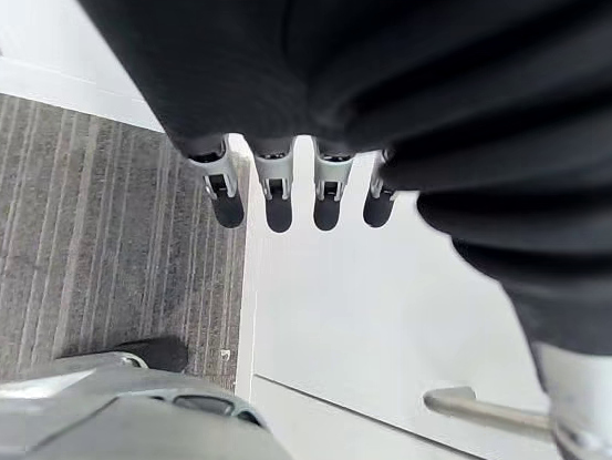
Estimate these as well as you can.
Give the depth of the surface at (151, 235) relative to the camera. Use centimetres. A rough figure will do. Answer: Approximately 59 cm
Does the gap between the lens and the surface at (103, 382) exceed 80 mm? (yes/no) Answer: Yes
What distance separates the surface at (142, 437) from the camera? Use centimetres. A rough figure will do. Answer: Approximately 12 cm
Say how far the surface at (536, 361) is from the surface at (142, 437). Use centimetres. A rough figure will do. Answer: Approximately 12 cm
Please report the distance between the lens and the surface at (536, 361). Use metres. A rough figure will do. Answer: Approximately 0.08 m
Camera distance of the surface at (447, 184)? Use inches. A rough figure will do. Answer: Approximately 3 in
